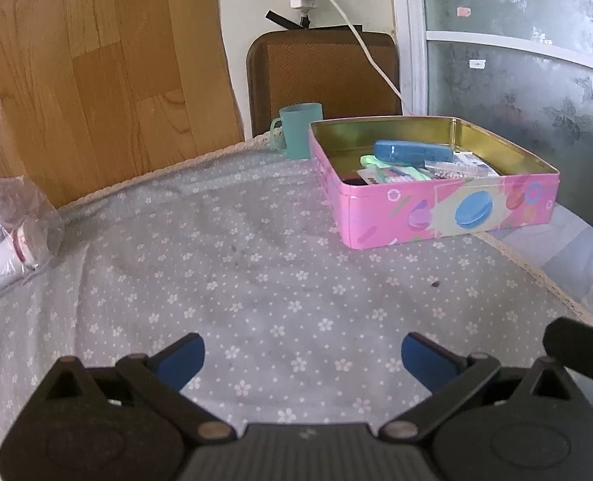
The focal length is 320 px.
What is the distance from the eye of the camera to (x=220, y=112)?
537 millimetres

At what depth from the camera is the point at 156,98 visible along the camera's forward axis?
46.7 centimetres

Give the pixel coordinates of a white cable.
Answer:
[367, 52]

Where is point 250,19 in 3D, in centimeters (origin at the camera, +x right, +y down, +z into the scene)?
(-8.6, -40.6, 47.2)

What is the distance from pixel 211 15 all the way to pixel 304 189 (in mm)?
358

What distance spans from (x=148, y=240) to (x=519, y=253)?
461mm

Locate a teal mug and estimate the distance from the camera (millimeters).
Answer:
(300, 130), 550 millimeters

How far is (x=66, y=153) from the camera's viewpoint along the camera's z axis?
42.3cm

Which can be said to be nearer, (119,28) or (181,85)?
(119,28)

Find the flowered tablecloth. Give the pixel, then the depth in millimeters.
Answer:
[257, 276], 305 millimeters

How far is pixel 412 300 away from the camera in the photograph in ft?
0.837

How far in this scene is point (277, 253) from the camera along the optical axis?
334 mm

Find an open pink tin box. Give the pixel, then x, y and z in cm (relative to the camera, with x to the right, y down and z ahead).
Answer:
(448, 213), at (15.8, -3.0, 30.4)

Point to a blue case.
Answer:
(412, 152)

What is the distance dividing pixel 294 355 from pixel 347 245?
0.144 metres

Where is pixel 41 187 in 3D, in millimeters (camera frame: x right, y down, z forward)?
(-452, -104, 420)

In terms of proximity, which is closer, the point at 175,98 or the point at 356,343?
the point at 356,343

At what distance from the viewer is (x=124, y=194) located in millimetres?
511

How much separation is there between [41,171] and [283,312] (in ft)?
1.623

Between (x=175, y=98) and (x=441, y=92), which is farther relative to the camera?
(x=441, y=92)

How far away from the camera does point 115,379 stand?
0.252 feet

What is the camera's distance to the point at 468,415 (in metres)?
0.055
